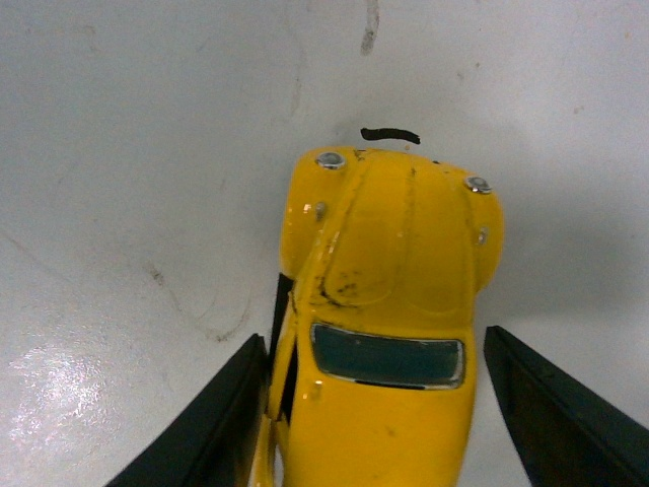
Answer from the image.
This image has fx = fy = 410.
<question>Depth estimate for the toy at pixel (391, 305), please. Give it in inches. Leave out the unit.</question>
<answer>3.1</answer>
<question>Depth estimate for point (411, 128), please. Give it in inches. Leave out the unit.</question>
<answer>3.9</answer>
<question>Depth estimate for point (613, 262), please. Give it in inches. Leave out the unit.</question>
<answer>4.4</answer>
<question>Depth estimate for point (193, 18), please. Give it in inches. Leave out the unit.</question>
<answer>3.6</answer>
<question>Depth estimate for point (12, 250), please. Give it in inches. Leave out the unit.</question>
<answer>3.9</answer>
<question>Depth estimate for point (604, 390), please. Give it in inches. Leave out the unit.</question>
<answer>4.7</answer>
